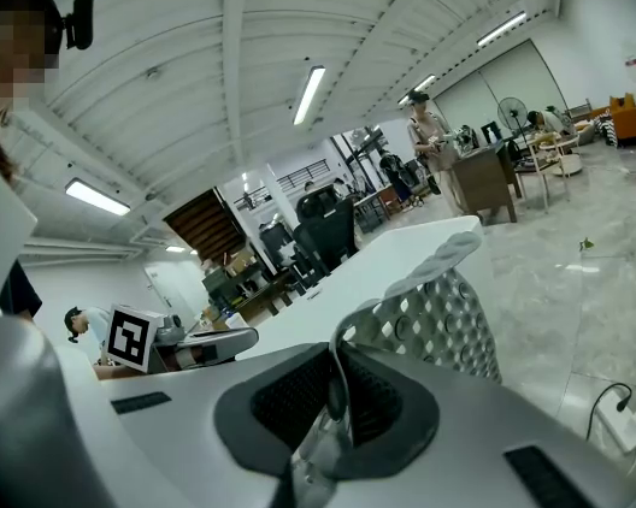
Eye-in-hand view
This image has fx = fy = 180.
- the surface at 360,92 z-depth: 3.264 m
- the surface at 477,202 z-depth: 1.439 m
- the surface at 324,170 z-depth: 4.900 m
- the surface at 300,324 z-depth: 0.817 m
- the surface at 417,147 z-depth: 1.692 m
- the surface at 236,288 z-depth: 3.606 m
